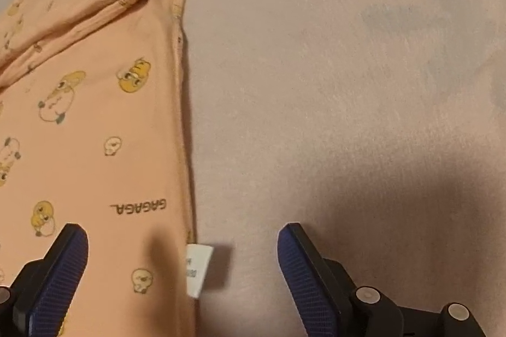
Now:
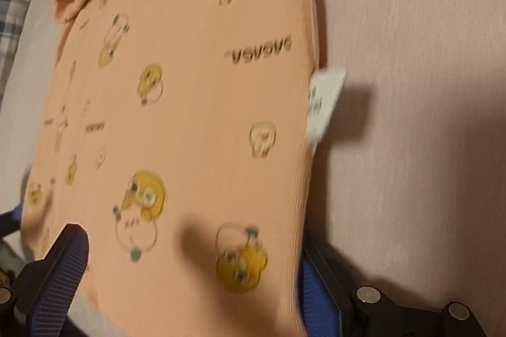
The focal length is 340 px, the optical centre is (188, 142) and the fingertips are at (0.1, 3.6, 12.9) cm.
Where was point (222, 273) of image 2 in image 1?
out of view
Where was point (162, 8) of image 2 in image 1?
[52, 144]
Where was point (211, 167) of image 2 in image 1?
[101, 302]
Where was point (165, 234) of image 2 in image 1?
out of view
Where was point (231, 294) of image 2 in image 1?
out of view
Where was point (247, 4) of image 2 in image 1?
[130, 161]
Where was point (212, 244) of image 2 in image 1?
out of view
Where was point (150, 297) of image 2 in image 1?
out of view
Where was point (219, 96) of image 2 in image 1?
[104, 244]
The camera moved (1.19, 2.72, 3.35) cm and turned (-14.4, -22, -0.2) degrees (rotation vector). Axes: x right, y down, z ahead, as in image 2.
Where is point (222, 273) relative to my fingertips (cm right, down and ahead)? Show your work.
In image 1: out of view, so can't triangulate
Depth by eye ~ 12.0 cm
Right of the camera ~ 1.2 cm
Down from the camera ~ 4.9 cm
From the fingertips = (right, down, depth) - fingertips = (1.2, 4.9, 12.0) - (0.1, 3.6, 12.9) = (1.1, 1.3, -0.9) cm
Would the fingertips close on that exact spot? yes
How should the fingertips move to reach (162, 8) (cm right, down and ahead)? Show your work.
In image 1: (52, 144)
Lens distortion: too large to triangulate
Depth by eye ~ 19.6 cm
Right of the camera ~ -1.6 cm
Down from the camera ~ -8.2 cm
From the fingertips = (right, down, depth) - fingertips = (-1.6, -8.2, 19.6) - (0.1, 3.6, 12.9) = (-1.7, -11.8, 6.7) cm
Would the fingertips close on that exact spot? no
